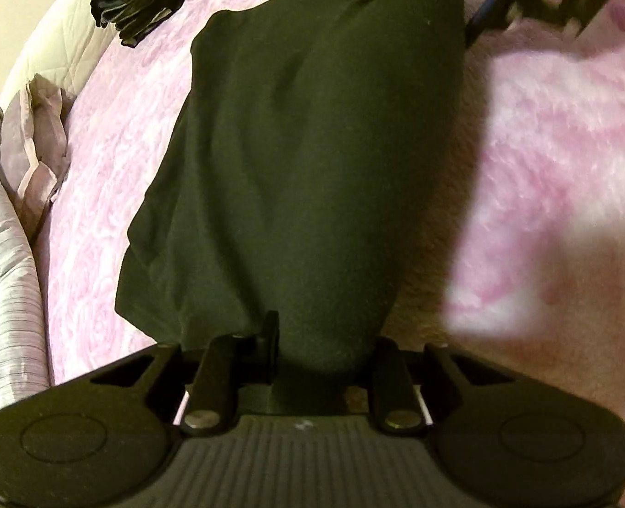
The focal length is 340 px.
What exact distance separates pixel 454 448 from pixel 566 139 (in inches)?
5.61

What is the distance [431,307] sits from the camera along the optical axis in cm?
14.5

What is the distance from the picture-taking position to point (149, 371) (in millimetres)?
77

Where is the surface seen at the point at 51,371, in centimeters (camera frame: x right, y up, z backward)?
(-45.6, -20.8, -44.8)

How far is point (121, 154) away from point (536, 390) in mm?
540

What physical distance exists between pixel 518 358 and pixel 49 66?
1160 millimetres

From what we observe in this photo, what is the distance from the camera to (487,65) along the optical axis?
148 millimetres

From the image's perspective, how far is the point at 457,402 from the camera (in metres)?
0.07

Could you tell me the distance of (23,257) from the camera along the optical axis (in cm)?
52.1

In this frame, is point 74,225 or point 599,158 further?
point 74,225

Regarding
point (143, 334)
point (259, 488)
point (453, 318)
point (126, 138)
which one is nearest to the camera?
point (259, 488)

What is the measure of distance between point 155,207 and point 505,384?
0.28 meters

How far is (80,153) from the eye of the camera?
63.1cm

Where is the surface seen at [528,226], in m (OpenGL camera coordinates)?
(0.092, 0.011, -0.126)

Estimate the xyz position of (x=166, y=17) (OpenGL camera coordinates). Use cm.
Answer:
(-30.4, 49.3, -54.6)

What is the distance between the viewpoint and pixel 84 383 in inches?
2.57

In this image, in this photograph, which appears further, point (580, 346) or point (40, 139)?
point (40, 139)

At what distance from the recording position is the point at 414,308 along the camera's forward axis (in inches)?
5.87

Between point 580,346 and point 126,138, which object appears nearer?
point 580,346

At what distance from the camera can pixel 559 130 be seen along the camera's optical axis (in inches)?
4.79

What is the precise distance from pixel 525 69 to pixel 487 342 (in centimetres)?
13.8

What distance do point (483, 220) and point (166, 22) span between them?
2.319 feet

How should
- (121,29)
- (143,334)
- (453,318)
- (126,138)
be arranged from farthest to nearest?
1. (121,29)
2. (126,138)
3. (143,334)
4. (453,318)
